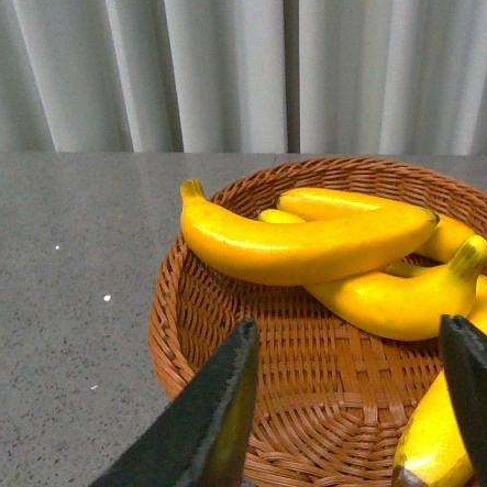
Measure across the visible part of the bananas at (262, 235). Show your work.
Actual size ≈ 16.3 cm
Edge pixels: (180, 226), (409, 252)
Apparent size = sqrt((409 - 180)^2 + (252 - 226)^2) = 230 px
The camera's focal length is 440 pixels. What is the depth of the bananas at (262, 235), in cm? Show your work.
Depth = focal length * actual size / apparent size = 440 * 16.3 / 230 = 31.2 cm
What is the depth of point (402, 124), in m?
0.625
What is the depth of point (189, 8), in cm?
54.5
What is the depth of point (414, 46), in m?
0.568
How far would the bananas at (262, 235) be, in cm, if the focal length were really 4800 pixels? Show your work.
Depth = focal length * actual size / apparent size = 4800 * 16.3 / 230 = 340.2 cm
